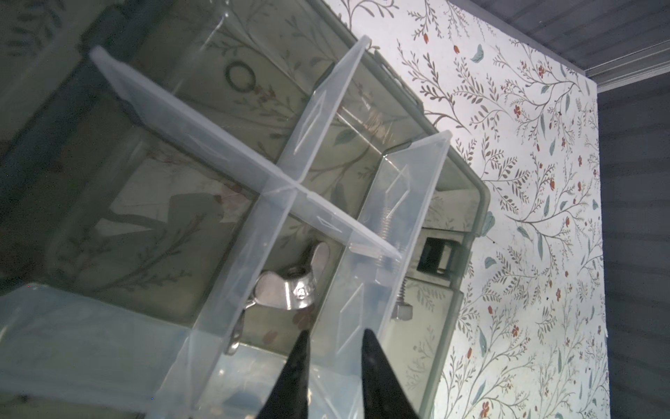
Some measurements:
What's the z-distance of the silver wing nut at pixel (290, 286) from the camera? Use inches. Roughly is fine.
5 inches
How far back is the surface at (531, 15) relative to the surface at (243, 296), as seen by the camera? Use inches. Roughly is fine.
9 inches
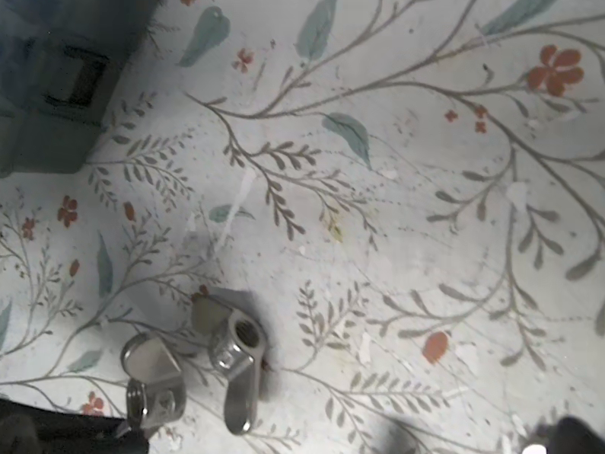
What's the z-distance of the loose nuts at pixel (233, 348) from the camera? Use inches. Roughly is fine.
8 inches
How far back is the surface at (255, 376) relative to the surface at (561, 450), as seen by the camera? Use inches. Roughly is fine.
4 inches
